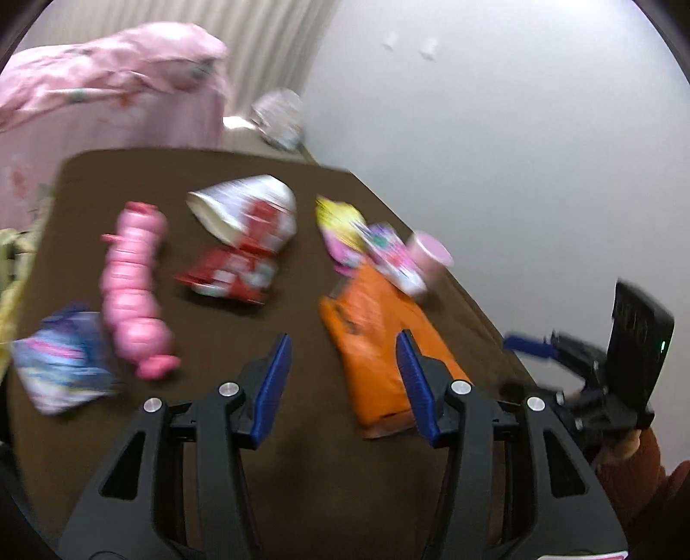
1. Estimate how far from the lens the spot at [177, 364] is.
About 13.9 cm.
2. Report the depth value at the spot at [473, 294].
About 77.4 cm.
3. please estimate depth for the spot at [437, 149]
About 83.6 cm.
